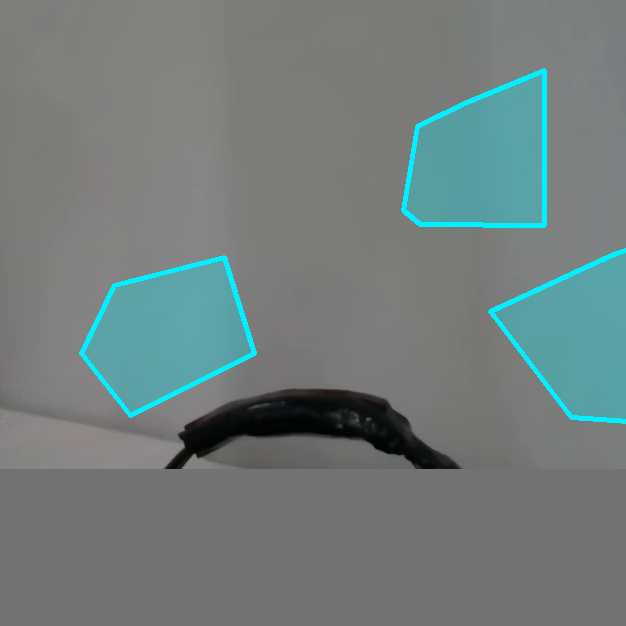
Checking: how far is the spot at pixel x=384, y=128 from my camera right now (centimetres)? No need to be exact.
47 cm
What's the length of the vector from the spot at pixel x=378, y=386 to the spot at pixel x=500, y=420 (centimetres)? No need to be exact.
10 cm
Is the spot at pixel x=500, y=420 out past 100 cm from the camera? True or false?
false
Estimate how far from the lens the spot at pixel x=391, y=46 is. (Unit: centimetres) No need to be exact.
45 cm
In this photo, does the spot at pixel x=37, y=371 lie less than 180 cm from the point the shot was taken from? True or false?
true
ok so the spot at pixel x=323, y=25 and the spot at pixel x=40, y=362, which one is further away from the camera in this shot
the spot at pixel x=40, y=362
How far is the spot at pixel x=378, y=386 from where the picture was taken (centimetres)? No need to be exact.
49 cm
